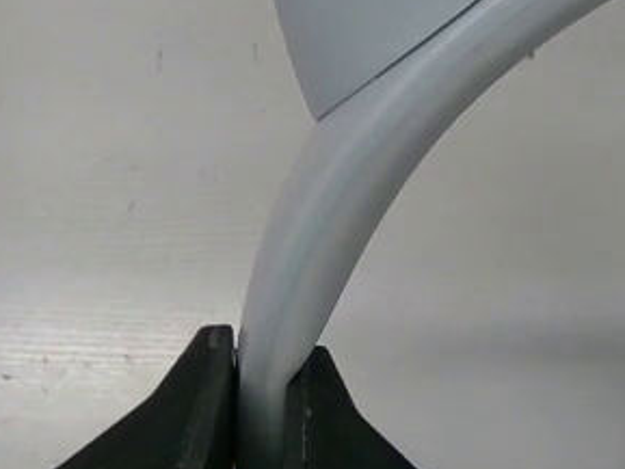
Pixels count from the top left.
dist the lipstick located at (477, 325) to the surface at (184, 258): not visible
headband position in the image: (312, 219)
